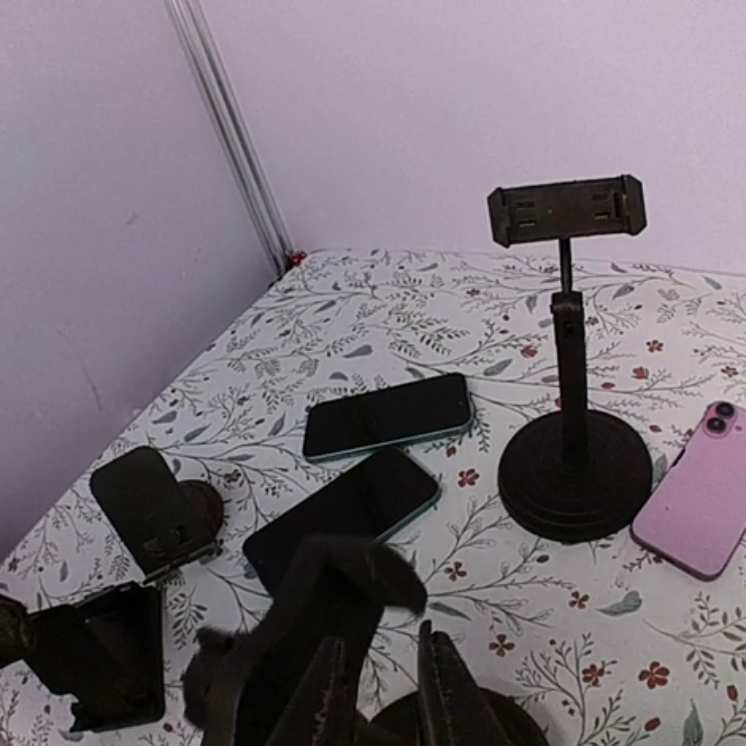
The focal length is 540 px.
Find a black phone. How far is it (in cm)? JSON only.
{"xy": [372, 499], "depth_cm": 39.4}
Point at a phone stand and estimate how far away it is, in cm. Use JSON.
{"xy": [573, 469], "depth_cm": 35.0}
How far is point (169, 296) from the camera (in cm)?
68.2
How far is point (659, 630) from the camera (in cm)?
26.1
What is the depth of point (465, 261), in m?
0.645
